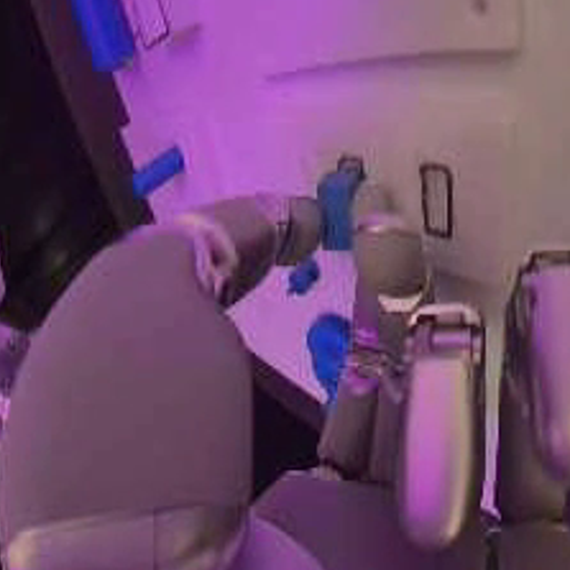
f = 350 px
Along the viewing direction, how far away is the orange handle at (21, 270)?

not in this picture

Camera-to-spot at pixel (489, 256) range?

10.8 centimetres

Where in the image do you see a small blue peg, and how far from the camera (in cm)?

(338, 200), 12.4 centimetres

